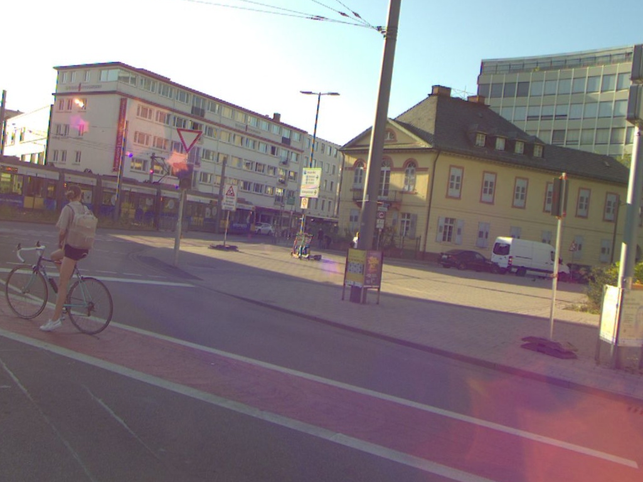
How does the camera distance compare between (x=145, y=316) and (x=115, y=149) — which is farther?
(x=115, y=149)

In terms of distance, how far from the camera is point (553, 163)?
194ft

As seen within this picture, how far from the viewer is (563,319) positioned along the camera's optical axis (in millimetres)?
17113

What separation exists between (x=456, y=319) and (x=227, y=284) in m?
5.60

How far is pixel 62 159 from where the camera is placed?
6628 centimetres

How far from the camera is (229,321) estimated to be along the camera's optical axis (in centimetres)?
1001

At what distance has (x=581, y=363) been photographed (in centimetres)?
1108

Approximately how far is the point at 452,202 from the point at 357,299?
3983cm

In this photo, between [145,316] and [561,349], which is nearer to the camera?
[145,316]

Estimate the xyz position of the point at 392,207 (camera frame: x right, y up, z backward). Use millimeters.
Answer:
(5851, 2787, -54674)

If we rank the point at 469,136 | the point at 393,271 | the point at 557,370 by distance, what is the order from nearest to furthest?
the point at 557,370 → the point at 393,271 → the point at 469,136

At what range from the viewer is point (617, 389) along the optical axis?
9166 millimetres

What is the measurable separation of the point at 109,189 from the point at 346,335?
38982mm

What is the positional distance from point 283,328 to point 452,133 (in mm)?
47940

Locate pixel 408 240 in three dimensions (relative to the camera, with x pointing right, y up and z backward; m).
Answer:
(7.00, 0.06, -53.30)

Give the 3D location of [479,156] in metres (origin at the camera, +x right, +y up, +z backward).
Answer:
(12.82, 6.82, -53.98)

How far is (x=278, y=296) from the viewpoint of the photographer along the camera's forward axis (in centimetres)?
1459

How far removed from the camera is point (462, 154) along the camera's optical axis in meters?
53.1

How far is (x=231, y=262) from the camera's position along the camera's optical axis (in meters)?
23.9

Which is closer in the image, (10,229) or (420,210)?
(10,229)

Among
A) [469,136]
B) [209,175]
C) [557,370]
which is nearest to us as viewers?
[557,370]

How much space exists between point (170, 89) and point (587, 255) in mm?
45888

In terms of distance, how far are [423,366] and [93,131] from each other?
61.6m
